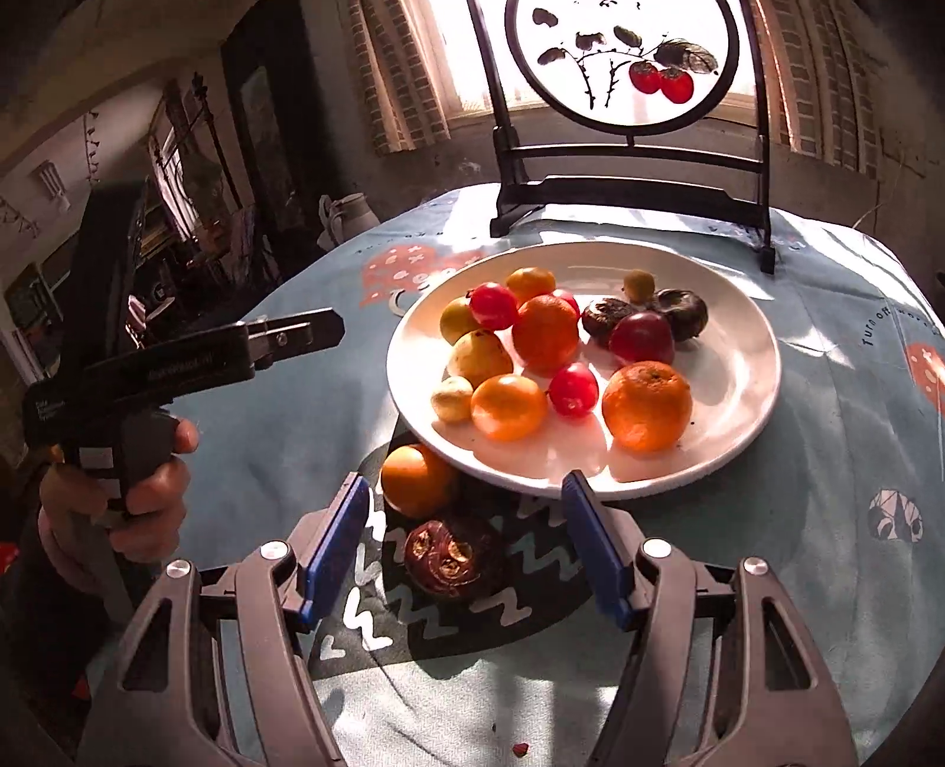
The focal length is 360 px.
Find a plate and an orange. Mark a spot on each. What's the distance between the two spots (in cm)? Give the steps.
Plate: at (739, 378), depth ≈ 17.6 cm
Orange: at (417, 479), depth ≈ 16.0 cm
Gap across the image ≈ 19.3 cm
Depth gap = 17.6 - 16.0 = 1.6 cm
Total distance = sqrt(gap across the image^2 + depth gap^2) = sqrt(19.3^2 + 1.6^2) = 19.4 cm
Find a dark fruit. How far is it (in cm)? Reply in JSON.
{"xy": [452, 558], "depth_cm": 13.8}
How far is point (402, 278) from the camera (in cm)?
38.6
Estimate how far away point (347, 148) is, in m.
1.263
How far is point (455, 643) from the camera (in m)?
0.126
